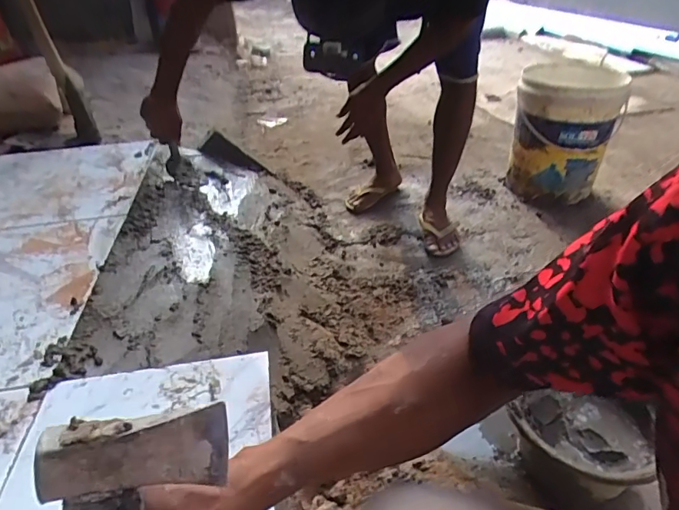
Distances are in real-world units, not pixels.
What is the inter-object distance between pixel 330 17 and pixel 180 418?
21.98 inches

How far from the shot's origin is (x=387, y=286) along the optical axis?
124.2 centimetres

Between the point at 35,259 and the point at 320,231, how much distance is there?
0.749 meters

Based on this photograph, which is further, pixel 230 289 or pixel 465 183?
pixel 465 183

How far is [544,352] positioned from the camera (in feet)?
1.068

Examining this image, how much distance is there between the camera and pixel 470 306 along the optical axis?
1162mm

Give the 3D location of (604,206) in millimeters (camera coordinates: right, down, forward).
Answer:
(900, -165, 1615)

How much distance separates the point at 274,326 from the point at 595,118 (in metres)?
1.119

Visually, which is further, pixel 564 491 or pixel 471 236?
pixel 471 236

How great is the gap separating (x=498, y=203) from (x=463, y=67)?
511mm

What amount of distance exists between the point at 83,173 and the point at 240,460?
1195 mm

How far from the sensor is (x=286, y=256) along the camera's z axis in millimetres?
1233

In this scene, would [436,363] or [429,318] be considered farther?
[429,318]

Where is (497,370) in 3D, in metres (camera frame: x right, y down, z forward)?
(0.116, 0.085, 0.349)

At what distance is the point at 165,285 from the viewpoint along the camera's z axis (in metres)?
0.913

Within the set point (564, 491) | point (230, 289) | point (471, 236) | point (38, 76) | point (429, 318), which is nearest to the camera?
point (564, 491)

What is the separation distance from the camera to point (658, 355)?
10.78 inches

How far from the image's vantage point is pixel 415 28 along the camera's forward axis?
4.983ft

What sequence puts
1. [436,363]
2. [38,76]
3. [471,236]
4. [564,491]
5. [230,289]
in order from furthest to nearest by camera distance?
[38,76] → [471,236] → [230,289] → [564,491] → [436,363]

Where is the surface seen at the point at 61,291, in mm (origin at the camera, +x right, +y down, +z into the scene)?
(-487, 64, 835)

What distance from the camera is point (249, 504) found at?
0.319m

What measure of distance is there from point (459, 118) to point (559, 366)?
112.2 centimetres

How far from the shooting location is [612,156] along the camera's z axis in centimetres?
183.3
